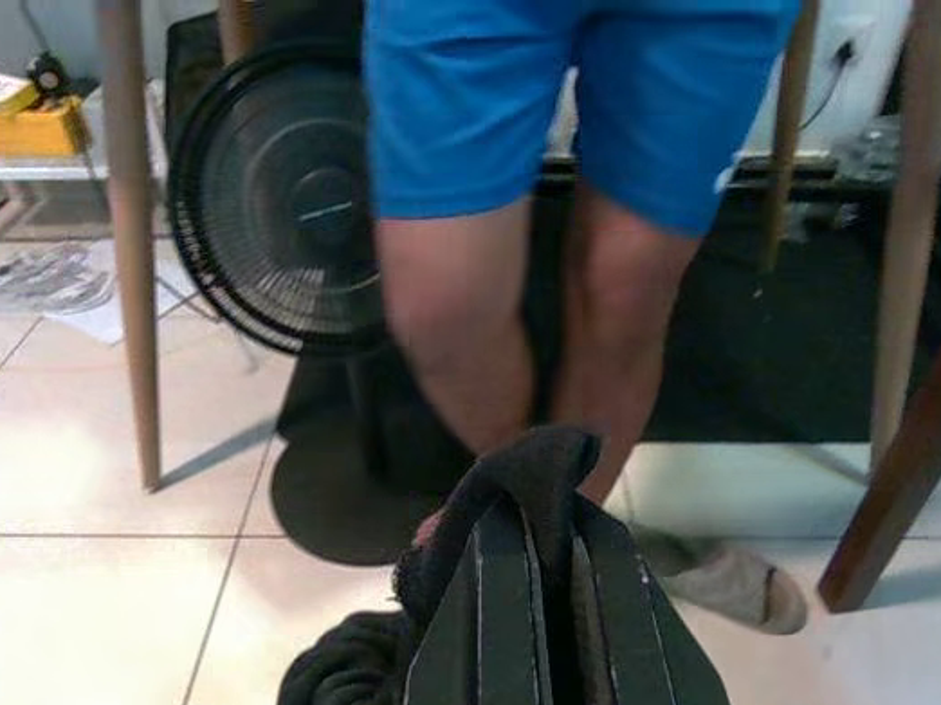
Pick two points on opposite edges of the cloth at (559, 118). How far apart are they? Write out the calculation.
Physical size ≈ 28.0 cm
Edges: (372, 118), (752, 118)
Size in the image = 752 − 372 = 380 px
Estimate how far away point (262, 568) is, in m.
0.95
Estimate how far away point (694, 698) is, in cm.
7.1
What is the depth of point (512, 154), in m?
0.53
